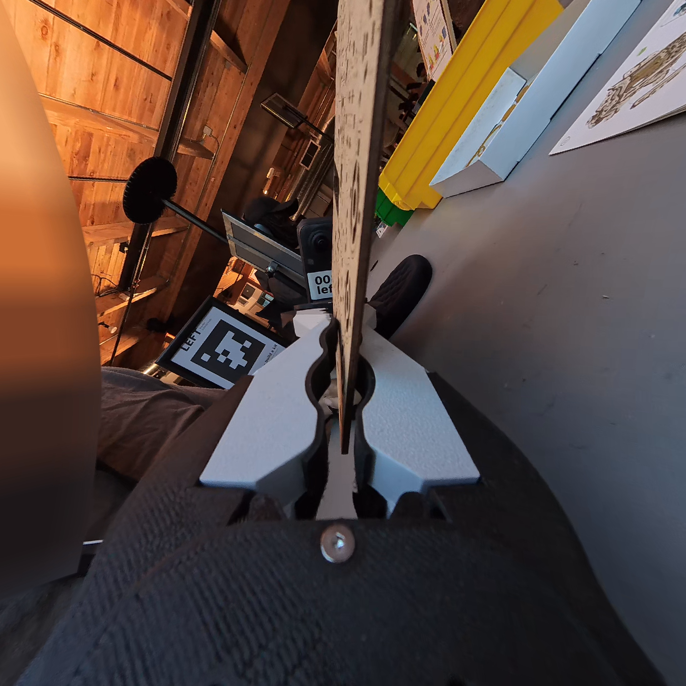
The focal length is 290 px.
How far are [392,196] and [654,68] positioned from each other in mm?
498

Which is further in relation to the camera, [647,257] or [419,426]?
[647,257]

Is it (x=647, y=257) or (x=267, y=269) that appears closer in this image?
(x=647, y=257)

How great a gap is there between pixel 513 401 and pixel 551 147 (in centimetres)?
22.6

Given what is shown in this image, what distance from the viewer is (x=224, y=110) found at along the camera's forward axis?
166.04 inches

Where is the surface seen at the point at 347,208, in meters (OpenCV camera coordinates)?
(0.002, -0.045, 0.096)

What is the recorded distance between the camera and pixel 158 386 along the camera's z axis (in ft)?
1.32

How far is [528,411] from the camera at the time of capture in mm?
121

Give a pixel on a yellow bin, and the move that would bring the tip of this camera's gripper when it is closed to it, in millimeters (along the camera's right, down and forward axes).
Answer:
(464, 93), offset (170, -334, 246)

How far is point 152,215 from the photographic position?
176.6 cm

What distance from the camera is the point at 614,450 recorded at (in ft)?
0.29

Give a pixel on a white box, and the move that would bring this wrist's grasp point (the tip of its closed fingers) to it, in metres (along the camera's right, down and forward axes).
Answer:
(520, 122), offset (0.159, -0.183, 0.103)

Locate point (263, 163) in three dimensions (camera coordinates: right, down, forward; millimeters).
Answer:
(-1354, -3058, 4902)

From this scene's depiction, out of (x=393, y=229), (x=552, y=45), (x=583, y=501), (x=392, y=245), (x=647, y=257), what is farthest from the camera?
(x=393, y=229)

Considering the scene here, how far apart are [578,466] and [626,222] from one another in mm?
112

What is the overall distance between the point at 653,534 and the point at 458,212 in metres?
0.35

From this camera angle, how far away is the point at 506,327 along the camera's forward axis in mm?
162

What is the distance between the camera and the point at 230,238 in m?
0.83

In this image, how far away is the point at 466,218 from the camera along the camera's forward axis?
316 millimetres
